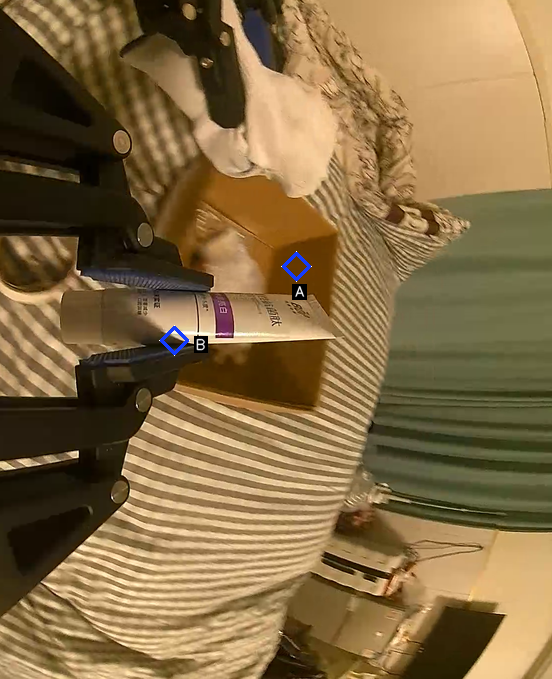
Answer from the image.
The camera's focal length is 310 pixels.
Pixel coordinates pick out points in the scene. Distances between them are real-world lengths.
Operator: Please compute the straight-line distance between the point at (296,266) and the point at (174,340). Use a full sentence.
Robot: The vector from the point at (296,266) to the point at (174,340) has a length of 12.0 inches.
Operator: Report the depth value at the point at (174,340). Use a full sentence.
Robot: In this image, the depth of the point at (174,340) is roughly 4.2 inches.
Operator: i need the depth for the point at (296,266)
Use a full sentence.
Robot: The point at (296,266) sits 15.3 inches from the camera.
